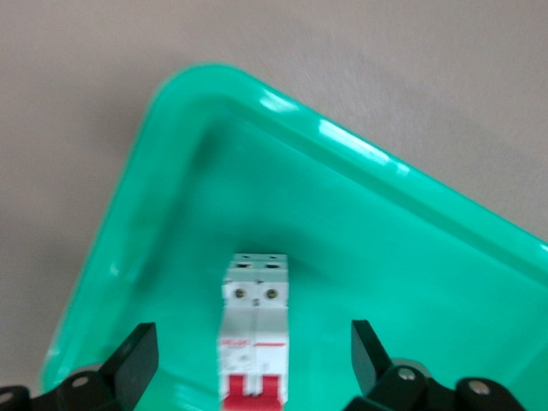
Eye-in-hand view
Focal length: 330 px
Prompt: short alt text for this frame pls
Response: Wrist view of items on a table

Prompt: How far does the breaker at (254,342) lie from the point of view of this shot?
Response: I'd say 16.5 cm.

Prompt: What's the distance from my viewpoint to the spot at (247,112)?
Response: Estimated at 18.7 cm.

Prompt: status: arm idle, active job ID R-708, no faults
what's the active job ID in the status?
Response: The active job ID is R-708.

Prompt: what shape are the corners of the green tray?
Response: The corner in view is rounded.

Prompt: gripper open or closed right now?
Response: Open

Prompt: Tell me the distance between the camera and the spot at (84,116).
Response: About 20.2 cm.

